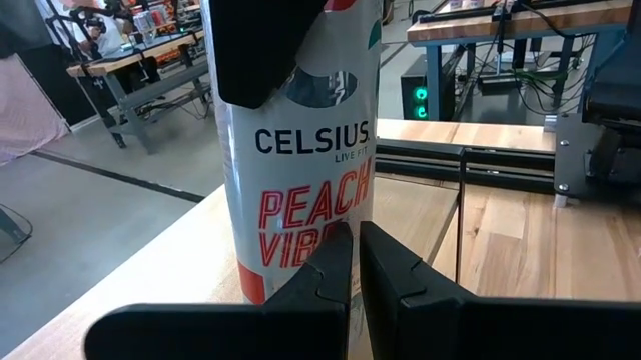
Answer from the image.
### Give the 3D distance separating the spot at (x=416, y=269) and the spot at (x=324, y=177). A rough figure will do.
~4 cm.

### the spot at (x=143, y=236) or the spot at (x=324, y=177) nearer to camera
The spot at (x=324, y=177).

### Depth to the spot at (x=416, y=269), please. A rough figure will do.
~7 cm.

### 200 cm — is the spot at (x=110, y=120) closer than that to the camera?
No.

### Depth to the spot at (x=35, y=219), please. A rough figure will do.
~241 cm.

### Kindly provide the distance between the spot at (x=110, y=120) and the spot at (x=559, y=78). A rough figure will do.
~371 cm.

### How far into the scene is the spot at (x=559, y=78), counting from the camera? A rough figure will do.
~205 cm.

